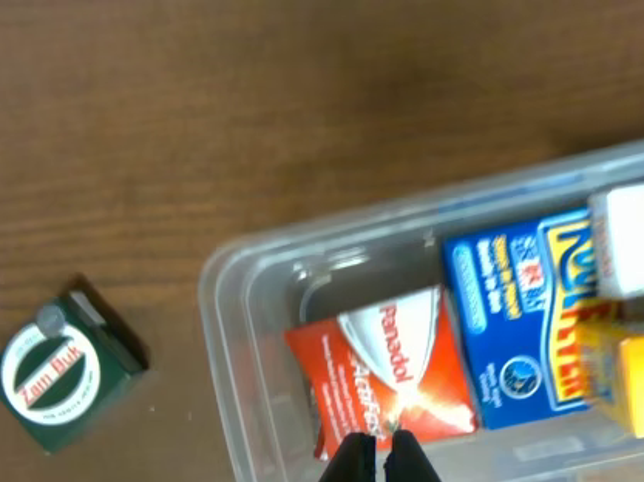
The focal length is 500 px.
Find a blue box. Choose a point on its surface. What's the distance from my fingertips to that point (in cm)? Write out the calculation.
Where the fingertips would meet: pixel (362, 455), depth ≈ 9.5 cm
Blue box: pixel (521, 264), depth ≈ 25.3 cm
Forward = object depth − fingertip depth = 25.3 − 9.5 = 15.8 cm
Right of the fingertips ≈ 7.8 cm
Down from the fingertips ≈ -4.0 cm
Total distance = √(forward² + right² + down²) = √(15.8² + 7.8² + (-4.0)²) = 18.1 cm
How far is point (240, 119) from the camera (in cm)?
29.6
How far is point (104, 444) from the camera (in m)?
0.30
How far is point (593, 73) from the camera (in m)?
0.29
